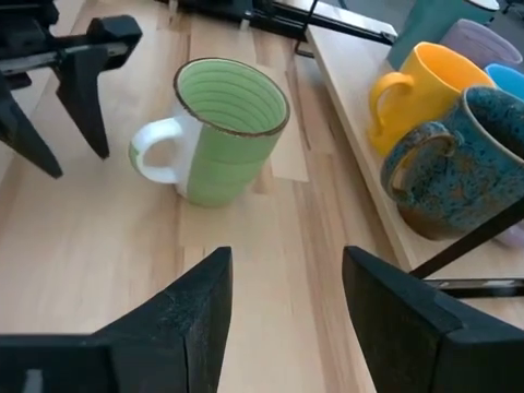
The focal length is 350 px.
**Question:** Is the handle at (163, 130) located at the right of the gripper, in this picture? Return a boolean.
**Answer:** False

**Question:** How does the arm need to move the fingertips, in the gripper frame, to reach the pale green ceramic mug at (242, 97)? (in cm)
**Answer:** Move 2.4cm left, 3.1cm up and 21.0cm forward.

**Question:** Is the dark mug at (473, 158) less than 10cm from the gripper's fingertips? Return a boolean.
**Answer:** False

